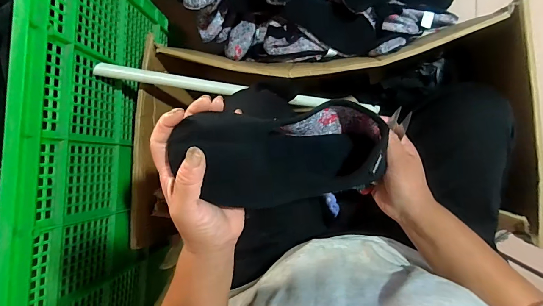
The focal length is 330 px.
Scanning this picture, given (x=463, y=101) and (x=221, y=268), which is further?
(x=463, y=101)

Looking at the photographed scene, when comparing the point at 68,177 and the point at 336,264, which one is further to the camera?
the point at 68,177

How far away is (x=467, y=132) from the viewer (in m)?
0.459

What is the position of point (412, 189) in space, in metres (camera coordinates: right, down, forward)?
(0.168, 0.044, 0.389)

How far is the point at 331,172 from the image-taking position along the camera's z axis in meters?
0.374

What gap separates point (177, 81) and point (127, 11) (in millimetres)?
209

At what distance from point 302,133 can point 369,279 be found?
191 mm

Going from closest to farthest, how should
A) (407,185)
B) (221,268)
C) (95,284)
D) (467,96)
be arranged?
(221,268), (407,185), (467,96), (95,284)

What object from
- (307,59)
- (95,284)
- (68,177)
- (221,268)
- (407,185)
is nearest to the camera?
(221,268)

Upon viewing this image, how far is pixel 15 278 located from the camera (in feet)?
1.480

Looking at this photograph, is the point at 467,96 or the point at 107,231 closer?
the point at 467,96

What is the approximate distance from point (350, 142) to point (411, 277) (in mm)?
169

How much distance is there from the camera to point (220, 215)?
1.032 feet

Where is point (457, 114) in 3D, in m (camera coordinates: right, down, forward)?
(0.266, -0.055, 0.469)

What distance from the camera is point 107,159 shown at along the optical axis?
641mm

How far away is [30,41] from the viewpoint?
1.502ft

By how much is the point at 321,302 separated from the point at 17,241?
0.418 m

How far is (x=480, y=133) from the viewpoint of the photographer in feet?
1.472

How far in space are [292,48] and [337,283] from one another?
54.3 cm

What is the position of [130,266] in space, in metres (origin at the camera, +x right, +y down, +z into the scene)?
(-0.324, 0.261, 0.751)

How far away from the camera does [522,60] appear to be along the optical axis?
56.8cm

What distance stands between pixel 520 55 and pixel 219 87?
55.0 centimetres

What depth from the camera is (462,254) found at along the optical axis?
1.259 ft
